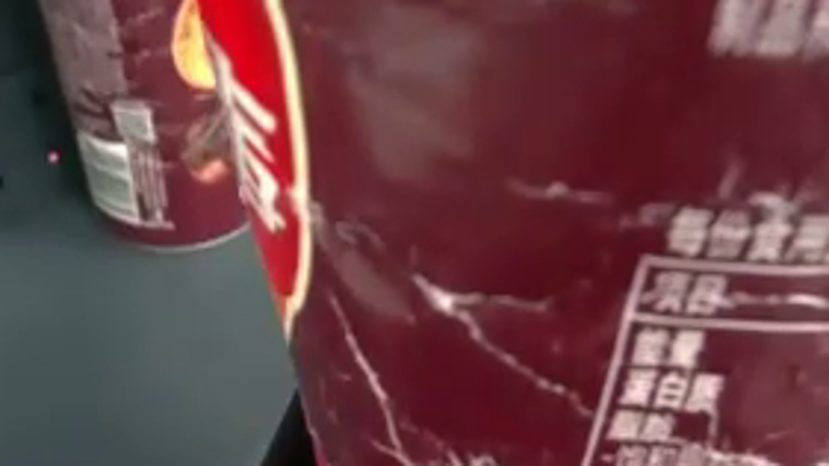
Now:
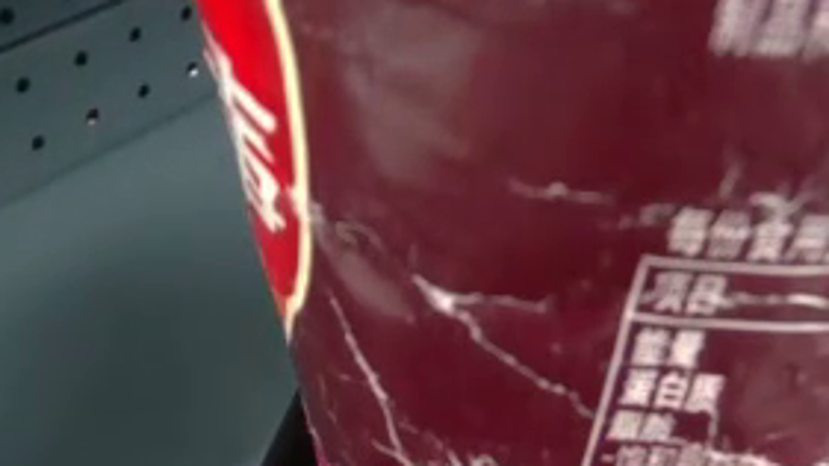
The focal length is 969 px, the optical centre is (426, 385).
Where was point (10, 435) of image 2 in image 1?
out of view
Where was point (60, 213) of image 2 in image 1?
[22, 252]
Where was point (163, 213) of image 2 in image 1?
[125, 248]
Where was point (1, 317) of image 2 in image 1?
out of view
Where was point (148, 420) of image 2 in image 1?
[114, 454]
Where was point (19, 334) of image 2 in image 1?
out of view
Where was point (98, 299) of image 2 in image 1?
[62, 336]
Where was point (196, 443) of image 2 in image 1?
out of view
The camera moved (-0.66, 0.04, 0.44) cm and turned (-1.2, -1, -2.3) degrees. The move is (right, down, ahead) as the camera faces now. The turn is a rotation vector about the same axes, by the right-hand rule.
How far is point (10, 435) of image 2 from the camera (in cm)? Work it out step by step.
In image 1: out of view, so can't triangulate
Estimated depth ≈ 28.6 cm
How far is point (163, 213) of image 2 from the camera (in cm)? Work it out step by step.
In image 1: (125, 248)
Lens distortion: small
Without the rotation = (125, 248) rotated by (1.2, 1, 2.3) degrees = (149, 216)
Shift in x = 149 - 163 = -14 px
Pixels from centre = 149 - 426 = -277 px
Depth = (focal length × move right - pixels from centre × move ahead) / shift = (969 × (-0.66) - (-277) × 0.44) / (-14) = (-639.54 - (-121.88)) / (-14) = -517.66 / (-14) = 37.0 cm
